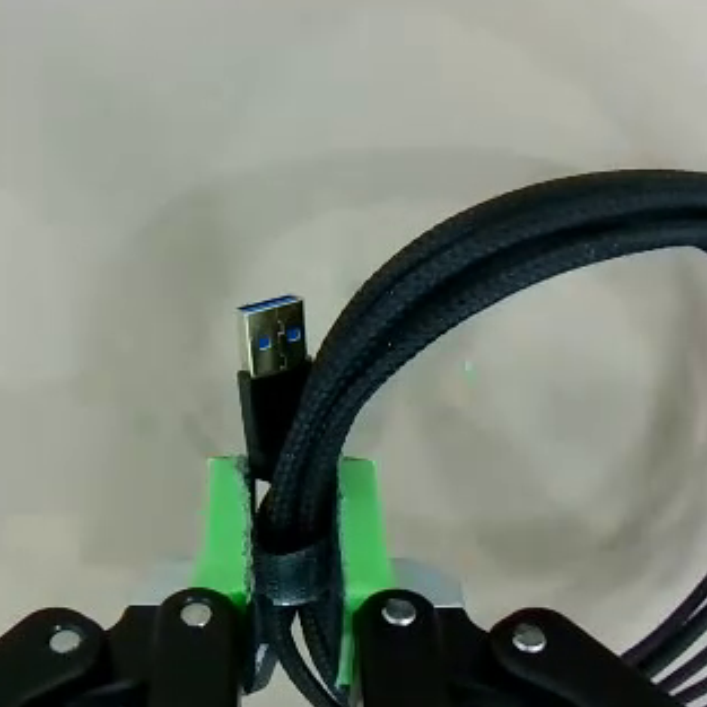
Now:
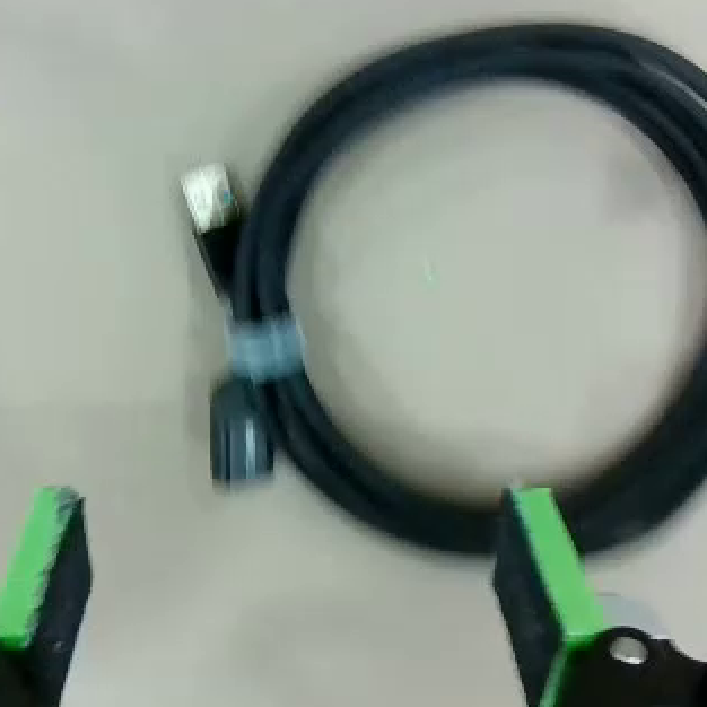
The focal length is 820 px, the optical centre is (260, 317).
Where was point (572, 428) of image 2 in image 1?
[596, 535]
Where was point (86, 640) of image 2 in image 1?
out of view
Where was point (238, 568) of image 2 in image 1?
hidden
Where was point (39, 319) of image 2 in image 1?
[35, 394]
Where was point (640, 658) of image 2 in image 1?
on the gripper
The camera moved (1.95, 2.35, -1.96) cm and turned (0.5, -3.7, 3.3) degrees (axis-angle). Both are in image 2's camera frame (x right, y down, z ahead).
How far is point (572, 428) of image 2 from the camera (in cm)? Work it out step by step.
Same point in image 1: (596, 535)
Lens distortion: too large to triangulate
Estimated depth ≈ 21.3 cm
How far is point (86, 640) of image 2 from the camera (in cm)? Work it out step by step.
Same point in image 1: out of view, so can't triangulate
Estimated depth ≈ 25.8 cm
